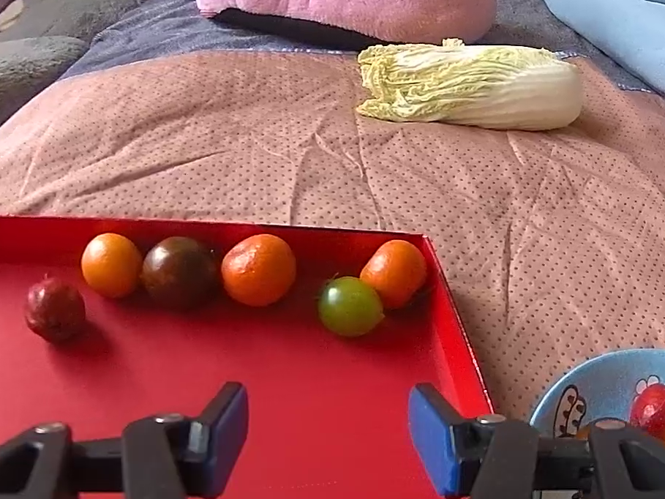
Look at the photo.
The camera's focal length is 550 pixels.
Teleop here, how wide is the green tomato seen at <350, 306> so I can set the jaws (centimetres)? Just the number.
3.1
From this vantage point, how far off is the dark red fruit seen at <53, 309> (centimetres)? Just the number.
23.8
